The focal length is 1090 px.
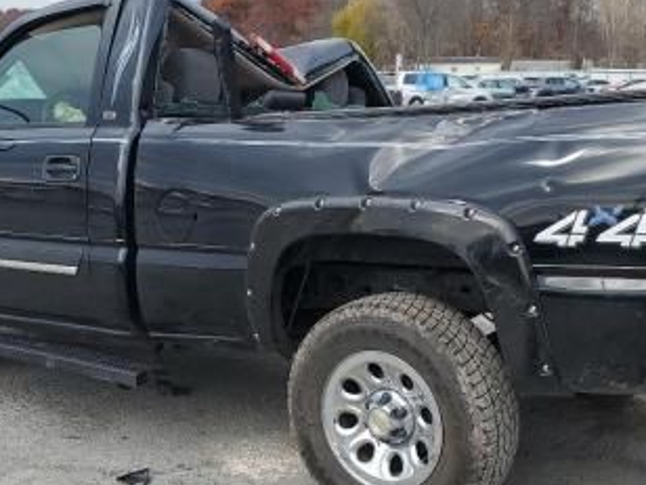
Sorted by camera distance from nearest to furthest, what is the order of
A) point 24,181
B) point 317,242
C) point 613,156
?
1. point 613,156
2. point 317,242
3. point 24,181

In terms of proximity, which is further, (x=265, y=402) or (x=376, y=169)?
(x=265, y=402)

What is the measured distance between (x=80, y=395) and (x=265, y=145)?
2089 mm

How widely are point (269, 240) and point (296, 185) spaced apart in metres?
0.22

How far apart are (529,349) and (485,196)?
20.3 inches

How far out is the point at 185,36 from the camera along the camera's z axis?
192 inches

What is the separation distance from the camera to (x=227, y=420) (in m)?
5.11

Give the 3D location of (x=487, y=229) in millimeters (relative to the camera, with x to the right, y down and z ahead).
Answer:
(526, -40, 3478)

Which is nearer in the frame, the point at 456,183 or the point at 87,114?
the point at 456,183

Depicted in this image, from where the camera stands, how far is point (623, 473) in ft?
14.6

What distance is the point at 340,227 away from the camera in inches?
149

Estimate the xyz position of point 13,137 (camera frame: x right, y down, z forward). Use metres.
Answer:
(-1.37, -0.46, 4.86)

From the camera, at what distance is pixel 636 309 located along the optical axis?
130 inches

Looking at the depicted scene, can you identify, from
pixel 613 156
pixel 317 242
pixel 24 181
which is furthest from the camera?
pixel 24 181

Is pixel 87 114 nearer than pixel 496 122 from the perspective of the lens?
No

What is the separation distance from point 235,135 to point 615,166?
1522mm

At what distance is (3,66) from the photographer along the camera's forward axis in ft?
17.1

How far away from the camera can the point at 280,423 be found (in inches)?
200

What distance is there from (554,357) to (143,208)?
1.78 meters

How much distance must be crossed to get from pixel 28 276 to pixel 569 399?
2.62 m

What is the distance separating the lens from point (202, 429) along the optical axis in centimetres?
500

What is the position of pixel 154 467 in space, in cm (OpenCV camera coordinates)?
(-71, 94, 454)

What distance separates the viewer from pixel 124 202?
14.4 feet
